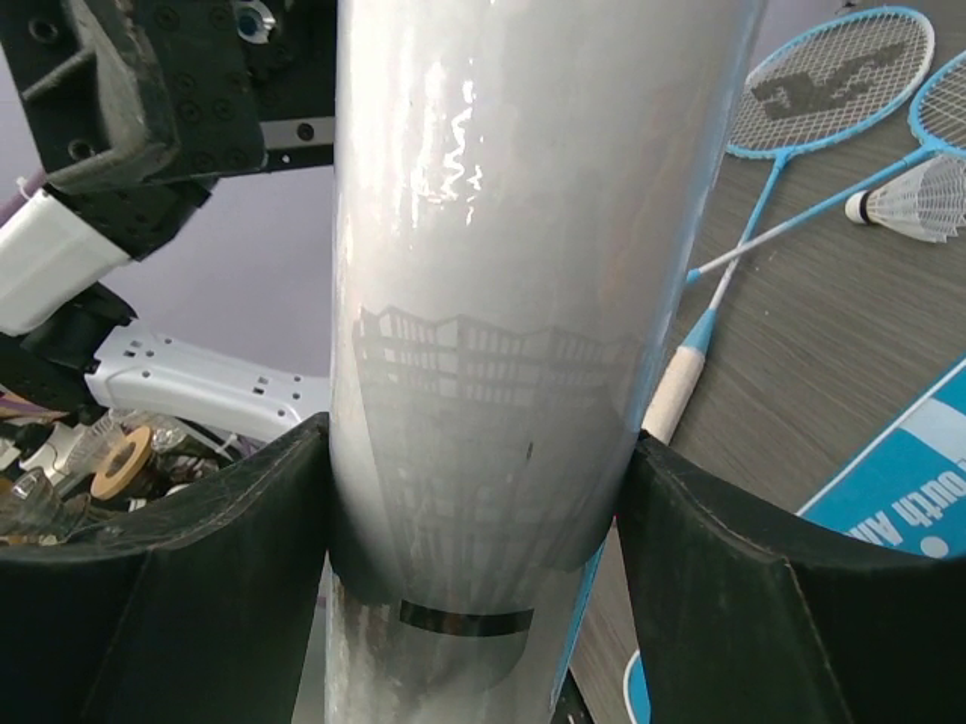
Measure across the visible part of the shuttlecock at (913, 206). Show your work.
Real size ≈ 5.5 cm
Endpoints: (899, 175), (930, 242)
Size in pixels = sqrt((930 - 899)^2 + (242 - 175)^2) = 74 px
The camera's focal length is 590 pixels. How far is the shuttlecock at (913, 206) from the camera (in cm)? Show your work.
Distance = focal length * real size / size in pixels = 590 * 5.5 / 74 = 43.9 cm
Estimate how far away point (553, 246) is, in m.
0.079
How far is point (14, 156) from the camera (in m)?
0.578
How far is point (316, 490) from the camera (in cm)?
12.5
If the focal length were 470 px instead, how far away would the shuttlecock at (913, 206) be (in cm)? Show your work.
Distance = focal length * real size / size in pixels = 470 * 5.5 / 74 = 34.9 cm
